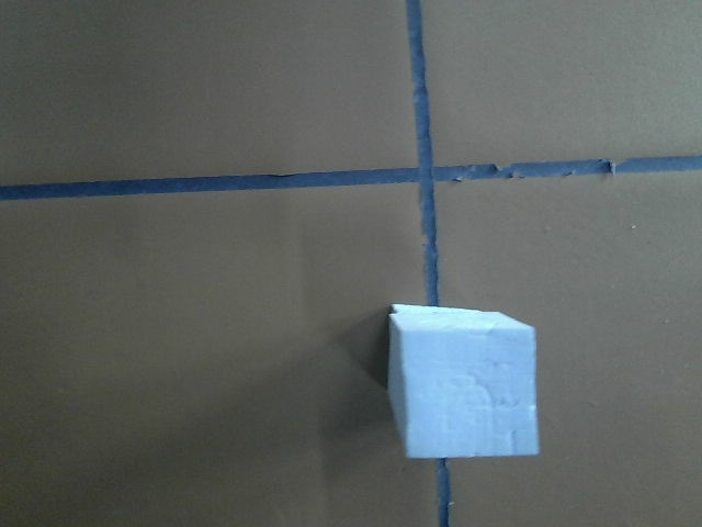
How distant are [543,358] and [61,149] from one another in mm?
372

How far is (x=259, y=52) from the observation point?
1.174 feet

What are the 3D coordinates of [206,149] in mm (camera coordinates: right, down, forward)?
(-101, -81, 358)

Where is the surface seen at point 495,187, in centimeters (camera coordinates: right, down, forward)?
(10.3, -5.6, 36.5)

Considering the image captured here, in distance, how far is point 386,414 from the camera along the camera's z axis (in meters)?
0.367

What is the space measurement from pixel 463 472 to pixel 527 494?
50 mm

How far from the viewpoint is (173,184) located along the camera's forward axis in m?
0.357

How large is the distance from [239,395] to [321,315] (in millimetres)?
82

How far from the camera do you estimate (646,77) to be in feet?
1.201

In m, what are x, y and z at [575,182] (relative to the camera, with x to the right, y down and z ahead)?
(0.162, -0.060, 0.367)

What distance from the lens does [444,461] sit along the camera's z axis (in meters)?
0.370

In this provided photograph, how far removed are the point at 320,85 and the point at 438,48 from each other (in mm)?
87

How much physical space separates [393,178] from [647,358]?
0.227 meters

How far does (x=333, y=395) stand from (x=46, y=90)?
294 millimetres

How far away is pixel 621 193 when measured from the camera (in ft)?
1.207

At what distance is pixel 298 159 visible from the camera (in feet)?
1.183

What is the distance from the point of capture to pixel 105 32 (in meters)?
0.354

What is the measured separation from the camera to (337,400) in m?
0.366
